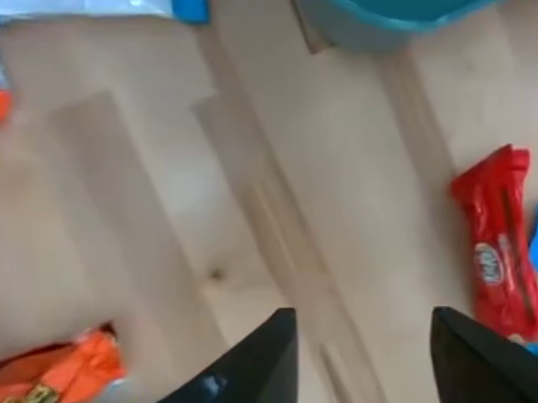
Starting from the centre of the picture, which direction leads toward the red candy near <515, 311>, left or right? right
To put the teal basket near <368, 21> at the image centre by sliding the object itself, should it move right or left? left
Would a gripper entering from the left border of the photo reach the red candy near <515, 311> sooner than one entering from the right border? no
